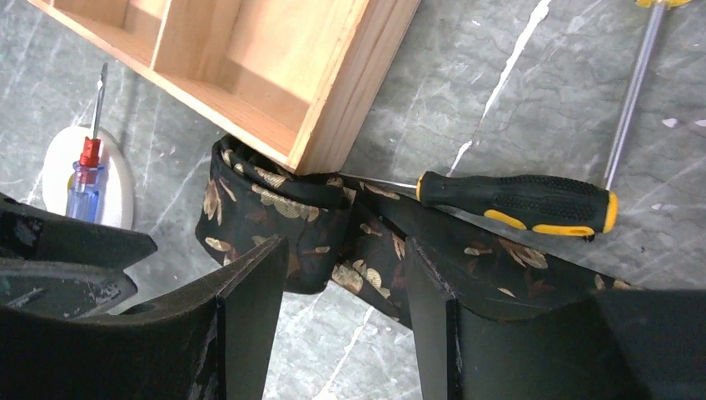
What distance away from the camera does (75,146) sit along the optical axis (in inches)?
12.28

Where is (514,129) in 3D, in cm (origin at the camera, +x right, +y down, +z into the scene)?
(7.5, -3.3, 17.4)

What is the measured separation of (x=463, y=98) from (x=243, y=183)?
0.385ft

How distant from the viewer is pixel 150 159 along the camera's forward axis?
289 mm

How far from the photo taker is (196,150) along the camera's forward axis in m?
0.266

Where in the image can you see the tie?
(275,209)

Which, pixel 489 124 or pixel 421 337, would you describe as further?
pixel 489 124

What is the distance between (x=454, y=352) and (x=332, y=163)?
0.472ft

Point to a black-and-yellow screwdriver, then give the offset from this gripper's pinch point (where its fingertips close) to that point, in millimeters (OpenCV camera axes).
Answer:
(516, 201), offset (73, -17, 6)

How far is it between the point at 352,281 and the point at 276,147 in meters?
0.087

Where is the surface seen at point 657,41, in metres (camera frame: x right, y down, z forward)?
(0.123, -0.065, 0.148)

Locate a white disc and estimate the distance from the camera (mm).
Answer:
[117, 185], 295 mm

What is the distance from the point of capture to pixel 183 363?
0.204ft

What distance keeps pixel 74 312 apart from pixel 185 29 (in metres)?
0.162

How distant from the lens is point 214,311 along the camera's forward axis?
76mm

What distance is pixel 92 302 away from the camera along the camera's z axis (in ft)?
0.582

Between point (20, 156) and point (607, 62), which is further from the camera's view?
point (20, 156)

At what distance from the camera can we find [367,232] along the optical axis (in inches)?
7.85

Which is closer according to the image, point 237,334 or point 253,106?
point 237,334

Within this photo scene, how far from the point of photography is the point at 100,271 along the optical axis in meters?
0.177
